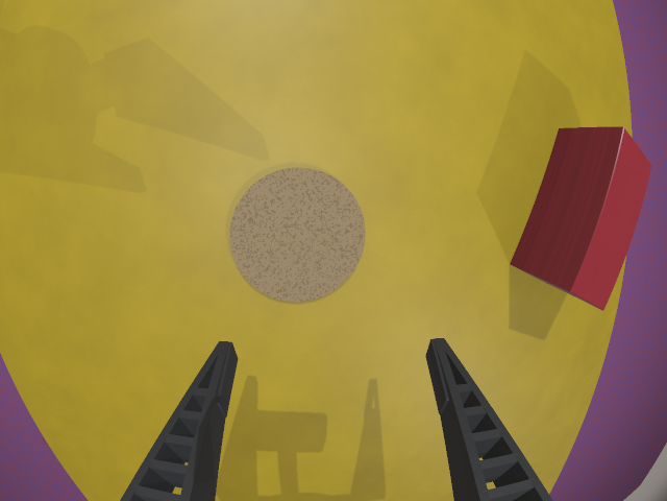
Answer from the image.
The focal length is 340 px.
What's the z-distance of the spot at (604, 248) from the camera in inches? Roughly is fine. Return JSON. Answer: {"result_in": 8}
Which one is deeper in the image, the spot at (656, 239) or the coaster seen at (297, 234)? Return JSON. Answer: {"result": "spot at (656, 239)"}
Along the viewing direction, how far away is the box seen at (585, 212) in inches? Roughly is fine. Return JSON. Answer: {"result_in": 8}
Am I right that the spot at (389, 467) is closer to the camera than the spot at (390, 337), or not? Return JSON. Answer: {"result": false}
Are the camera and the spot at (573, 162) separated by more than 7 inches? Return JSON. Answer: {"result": true}
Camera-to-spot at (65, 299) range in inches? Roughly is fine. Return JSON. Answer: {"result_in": 8}
